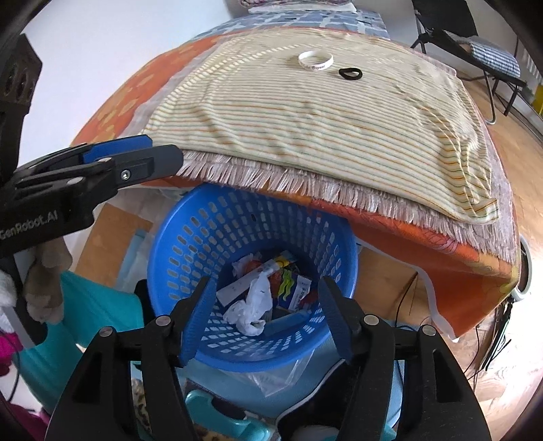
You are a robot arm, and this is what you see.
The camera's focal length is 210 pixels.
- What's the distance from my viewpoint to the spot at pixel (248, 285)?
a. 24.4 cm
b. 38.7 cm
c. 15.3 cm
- b. 38.7 cm
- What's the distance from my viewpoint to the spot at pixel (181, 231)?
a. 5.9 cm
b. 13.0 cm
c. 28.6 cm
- c. 28.6 cm
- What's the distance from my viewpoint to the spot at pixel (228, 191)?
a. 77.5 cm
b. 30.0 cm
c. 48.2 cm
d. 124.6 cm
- b. 30.0 cm
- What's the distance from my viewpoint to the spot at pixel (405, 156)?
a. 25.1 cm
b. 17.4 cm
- b. 17.4 cm
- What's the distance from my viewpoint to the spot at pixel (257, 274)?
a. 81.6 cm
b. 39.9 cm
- b. 39.9 cm
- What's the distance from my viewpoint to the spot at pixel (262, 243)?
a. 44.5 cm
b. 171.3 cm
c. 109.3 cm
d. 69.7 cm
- a. 44.5 cm
